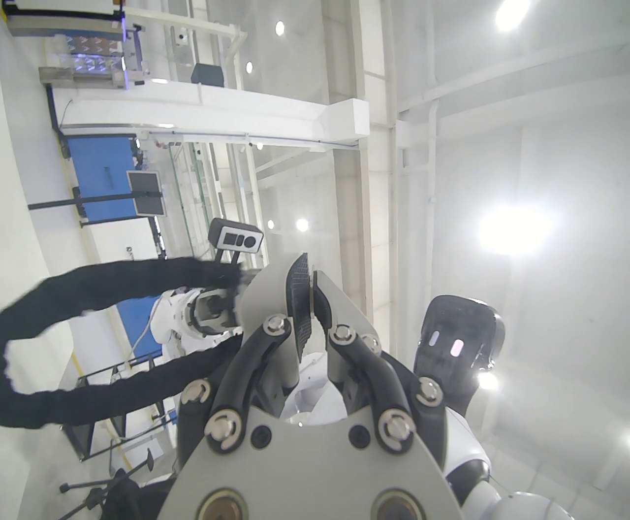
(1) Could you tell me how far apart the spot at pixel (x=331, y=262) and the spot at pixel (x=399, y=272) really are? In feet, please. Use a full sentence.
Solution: The distance separating the spot at pixel (x=331, y=262) and the spot at pixel (x=399, y=272) is roughly 4.9 ft.
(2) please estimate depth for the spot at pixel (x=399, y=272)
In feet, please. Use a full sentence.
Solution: Looking through the camera, the spot at pixel (x=399, y=272) is about 16.8 ft away.
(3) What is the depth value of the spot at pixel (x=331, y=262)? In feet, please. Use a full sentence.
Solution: The depth at the spot at pixel (x=331, y=262) is 17.5 ft.
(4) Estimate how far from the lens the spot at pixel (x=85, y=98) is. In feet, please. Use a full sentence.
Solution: The camera's distance to the spot at pixel (x=85, y=98) comes out to 9.7 ft.
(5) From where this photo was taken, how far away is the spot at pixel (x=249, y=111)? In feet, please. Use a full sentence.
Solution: The distance from the camera to the spot at pixel (x=249, y=111) is 12.9 ft.
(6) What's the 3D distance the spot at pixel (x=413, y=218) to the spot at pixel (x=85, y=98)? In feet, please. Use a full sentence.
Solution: In the real scene, the spot at pixel (x=413, y=218) and the spot at pixel (x=85, y=98) are separated by 18.3 ft, point to point.
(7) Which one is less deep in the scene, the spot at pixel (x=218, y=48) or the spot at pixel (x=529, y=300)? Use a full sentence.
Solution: Checking the spot at pixel (x=218, y=48) against the spot at pixel (x=529, y=300), the one with less depth is the spot at pixel (x=529, y=300).
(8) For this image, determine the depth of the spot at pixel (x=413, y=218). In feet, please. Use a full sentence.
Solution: Judging by eye, the spot at pixel (x=413, y=218) is 15.2 ft from the camera.
